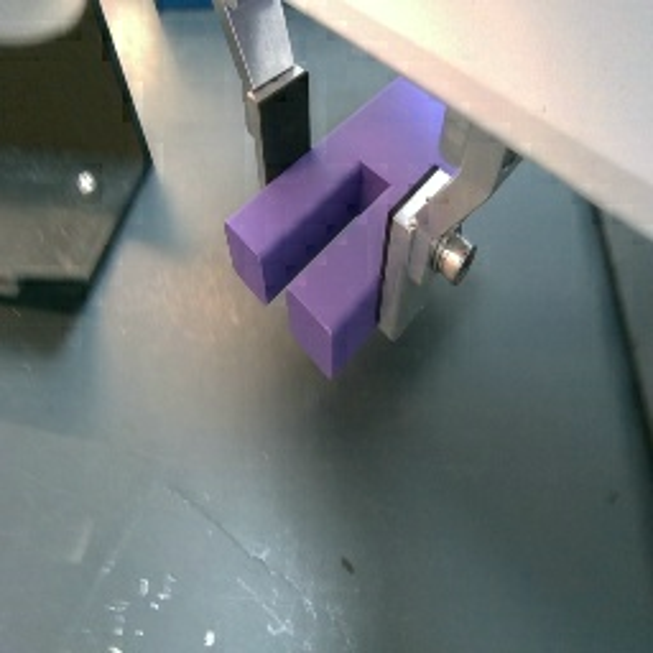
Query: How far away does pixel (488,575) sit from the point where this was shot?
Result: 5.3 in
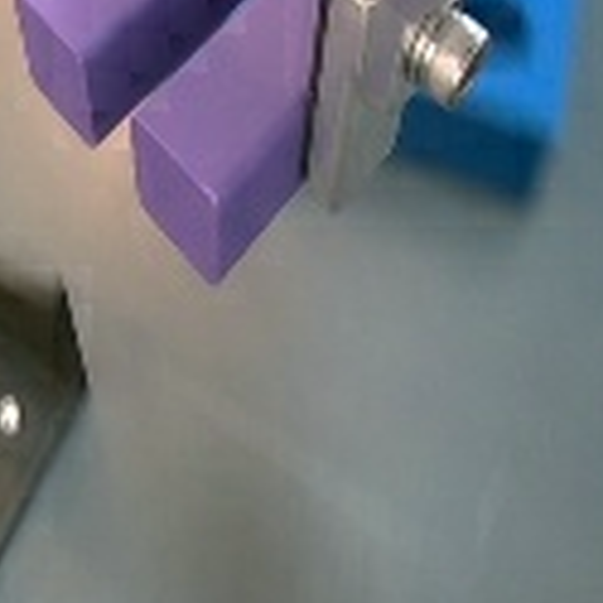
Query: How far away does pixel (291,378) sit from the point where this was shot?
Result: 14.8 in
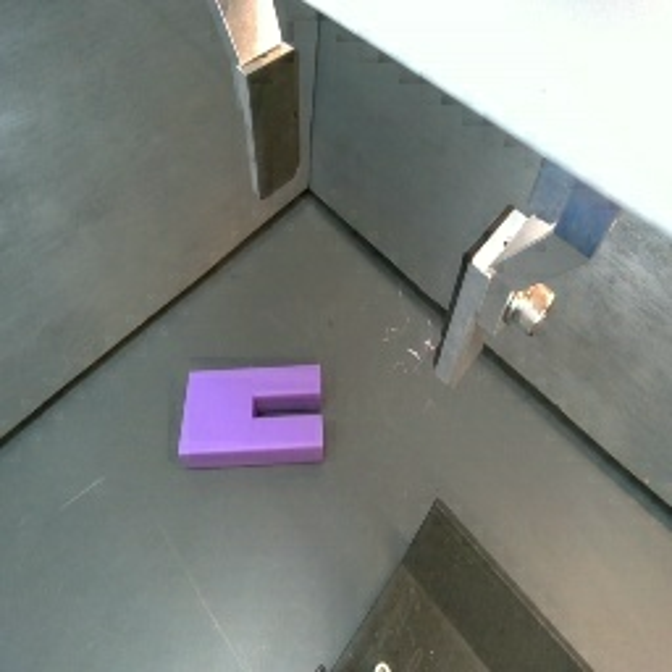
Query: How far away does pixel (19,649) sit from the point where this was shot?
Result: 9.7 in
